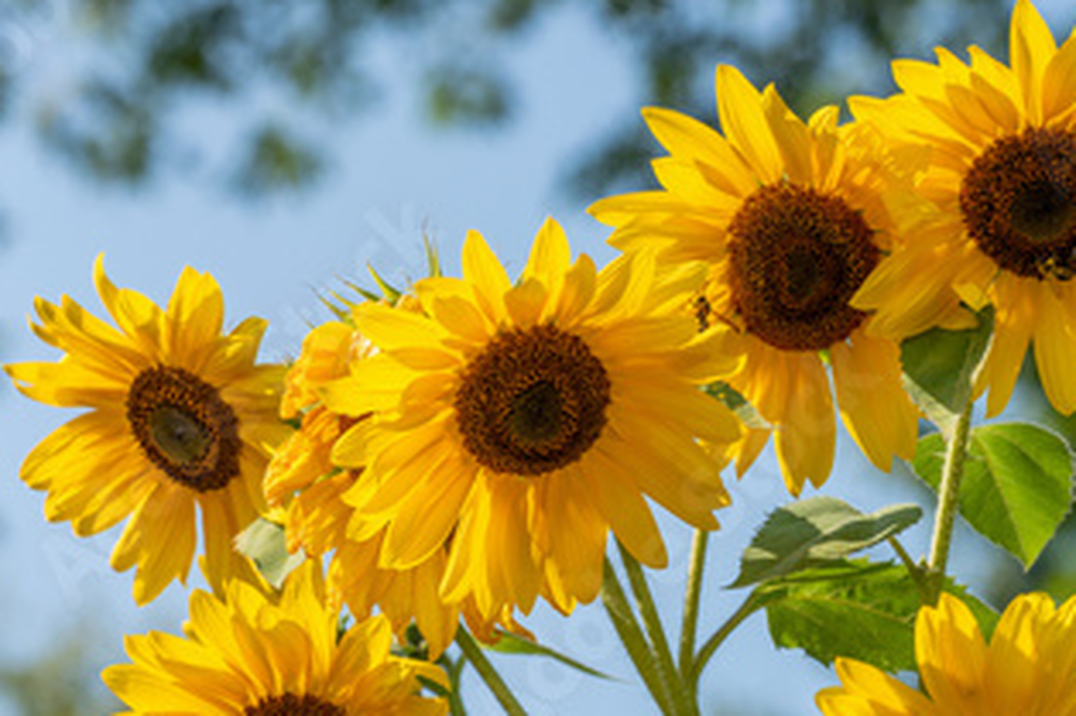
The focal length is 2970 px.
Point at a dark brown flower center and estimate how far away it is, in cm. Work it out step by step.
Location: (800, 265)
Opposite edges: (796, 186), (803, 351)
Apparent size = sqrt((803 - 796)^2 + (351 - 186)^2) = 165 px
Physical size: about 5.2 cm
Depth = focal length * physical size / apparent size = 2970 * 5.2 / 165 = 93.6 cm
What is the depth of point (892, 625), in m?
0.978
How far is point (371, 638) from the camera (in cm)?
89.2
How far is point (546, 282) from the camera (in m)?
0.889
